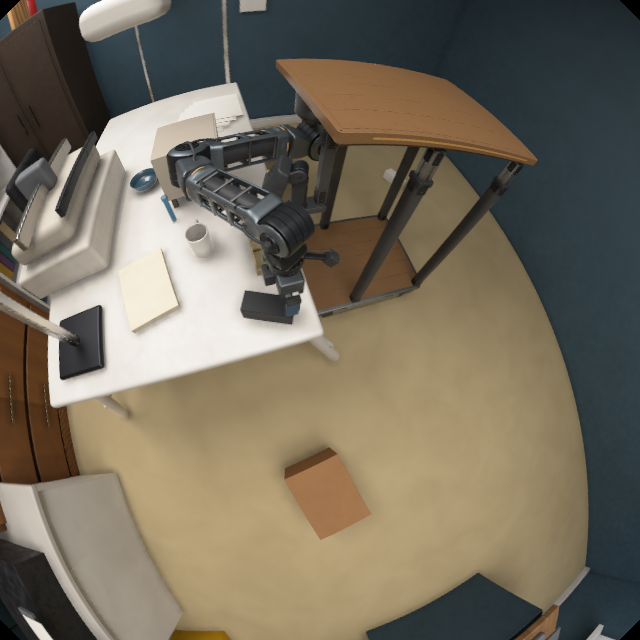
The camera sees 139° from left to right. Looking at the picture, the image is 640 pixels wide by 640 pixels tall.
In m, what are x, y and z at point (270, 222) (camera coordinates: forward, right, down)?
(0.352, -0.070, -0.138)

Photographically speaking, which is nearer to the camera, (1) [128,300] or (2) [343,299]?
(1) [128,300]

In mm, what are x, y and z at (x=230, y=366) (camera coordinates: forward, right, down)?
(1352, -481, 250)

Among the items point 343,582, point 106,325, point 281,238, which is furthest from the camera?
point 343,582

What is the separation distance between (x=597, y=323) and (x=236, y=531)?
287.8cm

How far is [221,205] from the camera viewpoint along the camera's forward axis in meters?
0.393

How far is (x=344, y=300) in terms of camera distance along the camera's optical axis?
1408 millimetres

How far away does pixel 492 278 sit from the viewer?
1.804 m

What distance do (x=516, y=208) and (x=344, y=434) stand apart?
2.377 m

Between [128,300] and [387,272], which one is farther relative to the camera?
[387,272]

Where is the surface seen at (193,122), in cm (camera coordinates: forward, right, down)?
(62.3, -41.3, -64.4)

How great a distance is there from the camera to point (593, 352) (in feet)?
4.361

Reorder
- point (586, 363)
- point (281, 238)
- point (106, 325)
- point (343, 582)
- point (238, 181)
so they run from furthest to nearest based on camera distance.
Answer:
point (586, 363) > point (343, 582) > point (106, 325) > point (238, 181) > point (281, 238)

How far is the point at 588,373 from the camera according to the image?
138.9cm

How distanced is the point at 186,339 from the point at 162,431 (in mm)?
933

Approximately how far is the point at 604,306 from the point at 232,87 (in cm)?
306.9

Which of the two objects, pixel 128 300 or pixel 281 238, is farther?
pixel 128 300

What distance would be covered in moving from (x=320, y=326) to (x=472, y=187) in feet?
8.579

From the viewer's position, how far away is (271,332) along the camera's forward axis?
663 millimetres

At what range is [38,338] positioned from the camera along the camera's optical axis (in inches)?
37.58

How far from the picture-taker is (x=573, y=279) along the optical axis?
1432mm

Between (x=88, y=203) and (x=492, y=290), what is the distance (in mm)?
2438

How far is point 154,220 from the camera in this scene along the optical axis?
2.428 feet
